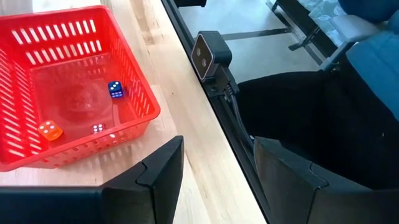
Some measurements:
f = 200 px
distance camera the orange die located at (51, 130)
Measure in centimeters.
about 18.6 centimeters
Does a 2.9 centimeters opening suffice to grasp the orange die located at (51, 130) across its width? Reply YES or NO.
YES
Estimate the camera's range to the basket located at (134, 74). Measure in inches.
about 7.5 inches
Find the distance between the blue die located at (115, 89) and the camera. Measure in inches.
about 8.7 inches
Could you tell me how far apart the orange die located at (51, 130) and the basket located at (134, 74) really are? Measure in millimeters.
about 93 millimeters
